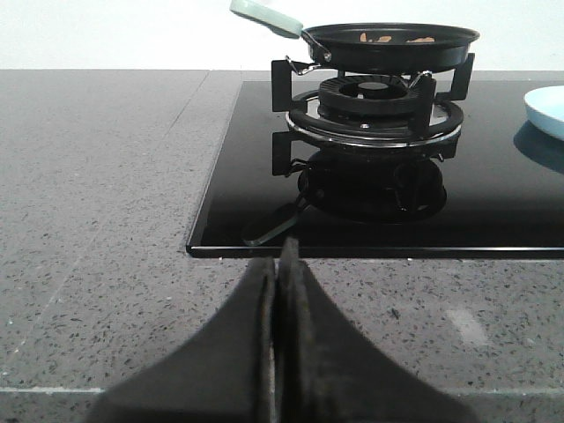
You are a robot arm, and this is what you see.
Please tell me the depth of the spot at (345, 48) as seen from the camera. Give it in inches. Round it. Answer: 14 inches
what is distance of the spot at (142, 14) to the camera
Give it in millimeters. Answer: 662 millimeters
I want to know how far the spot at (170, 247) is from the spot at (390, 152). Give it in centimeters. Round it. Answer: 21 centimeters
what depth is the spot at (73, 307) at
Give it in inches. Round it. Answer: 8 inches
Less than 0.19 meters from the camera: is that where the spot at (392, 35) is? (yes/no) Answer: no
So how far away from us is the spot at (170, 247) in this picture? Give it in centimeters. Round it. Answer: 25 centimeters
